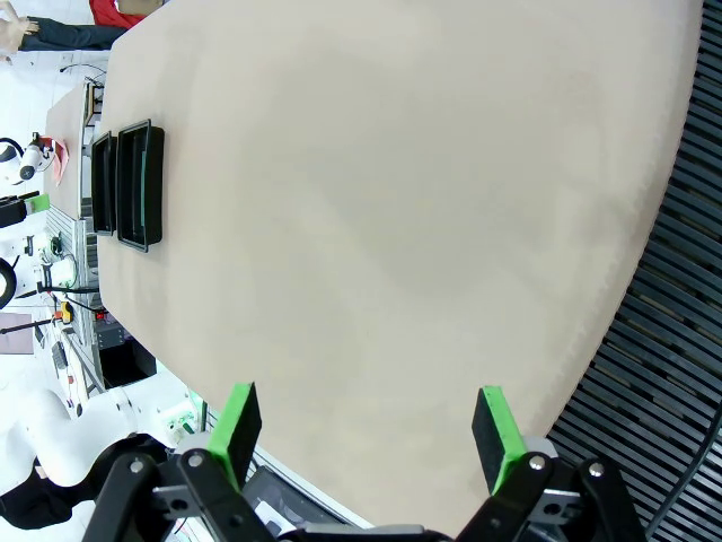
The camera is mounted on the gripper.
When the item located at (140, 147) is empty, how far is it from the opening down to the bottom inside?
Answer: ~23 mm
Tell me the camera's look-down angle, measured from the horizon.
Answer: ~52 degrees
